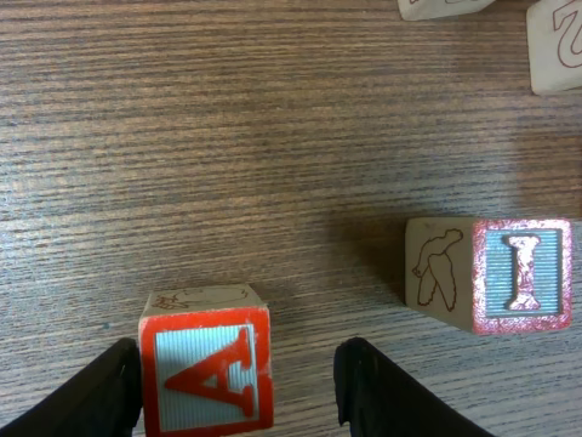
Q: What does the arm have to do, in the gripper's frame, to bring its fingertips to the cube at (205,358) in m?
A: Left: 0.008 meters, up: 0.006 meters, back: 0.006 meters
